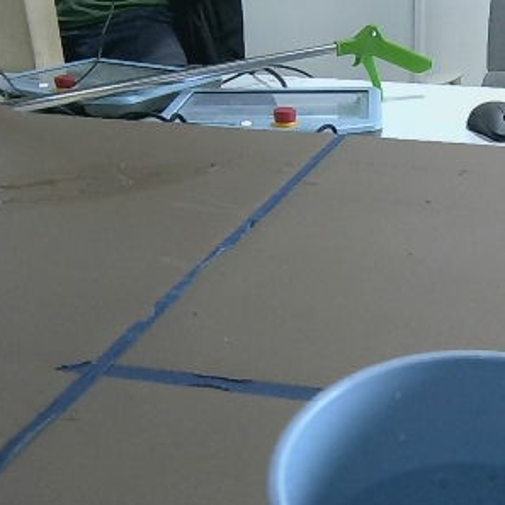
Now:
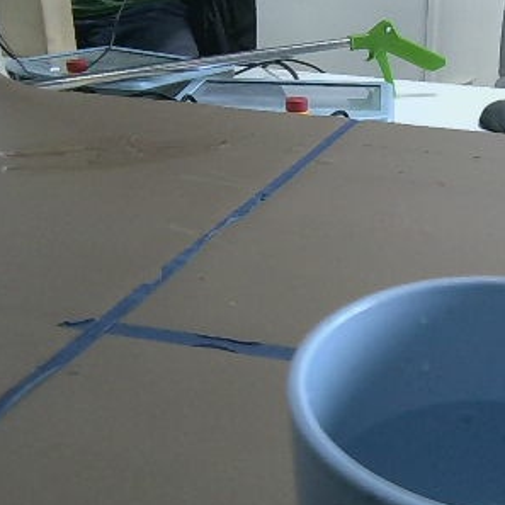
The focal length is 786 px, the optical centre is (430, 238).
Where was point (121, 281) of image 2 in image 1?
[116, 319]
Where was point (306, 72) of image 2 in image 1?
[295, 77]
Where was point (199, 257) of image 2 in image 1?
[192, 290]
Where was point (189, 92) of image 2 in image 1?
[177, 107]
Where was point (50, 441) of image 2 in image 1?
[52, 490]
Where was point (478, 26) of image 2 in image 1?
[465, 20]
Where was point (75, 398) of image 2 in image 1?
[75, 445]
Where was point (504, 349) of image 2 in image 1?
[475, 418]
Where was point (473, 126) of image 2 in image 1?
[460, 131]
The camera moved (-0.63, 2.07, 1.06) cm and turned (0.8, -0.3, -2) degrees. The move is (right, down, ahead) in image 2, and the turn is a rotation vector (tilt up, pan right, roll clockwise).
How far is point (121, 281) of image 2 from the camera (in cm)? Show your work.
In image 1: (116, 319)
Lens distortion: small
Without the rotation = (116, 319) rotated by (-0.8, 0.3, 2) degrees = (117, 319)
Disparity in y = 319 - 281 = 38 px
Pixels from centre = 319 - 238 = 81 px
Depth = (focal length · move down - pixels from centre · move ahead) / disparity = (786 · 2.07 - 81 · 1.06) / 38 = (1627.02 - 85.86) / 38 = 1541.16 / 38 = 40.6 cm
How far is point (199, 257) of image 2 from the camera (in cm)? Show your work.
In image 1: (192, 290)
Lens distortion: small
Without the rotation = (192, 290) rotated by (-0.8, 0.3, 2) degrees = (194, 293)
Disparity in y = 293 - 257 = 36 px
Pixels from centre = 293 - 238 = 55 px
Depth = (focal length · move down - pixels from centre · move ahead) / disparity = (786 · 2.07 - 55 · 1.06) / 36 = (1627.02 - 58.3) / 36 = 1568.72 / 36 = 43.6 cm
